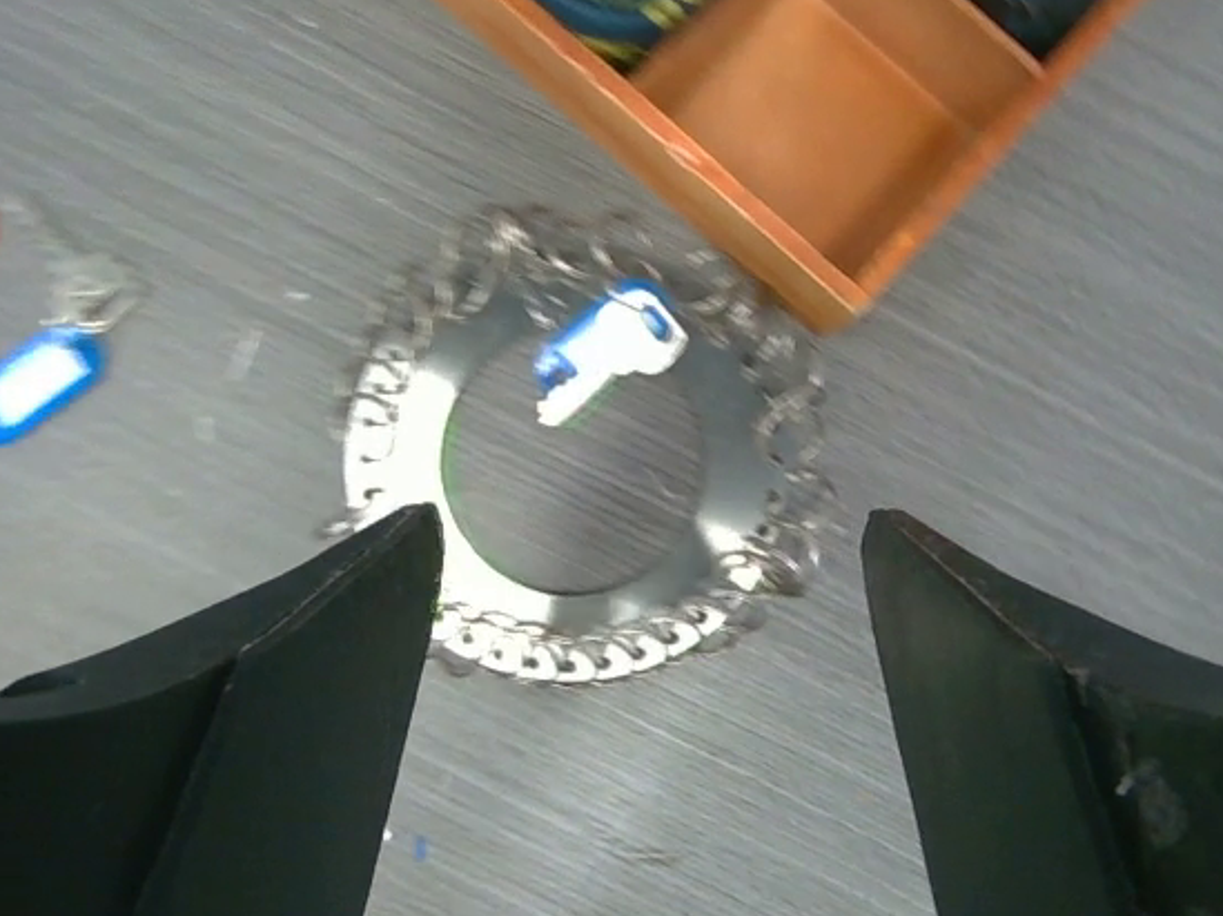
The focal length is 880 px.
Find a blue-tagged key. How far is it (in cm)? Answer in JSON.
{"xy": [59, 366], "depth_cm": 27.1}
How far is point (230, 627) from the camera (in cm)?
9.2
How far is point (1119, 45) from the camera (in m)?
0.301
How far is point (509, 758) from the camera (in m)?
0.277
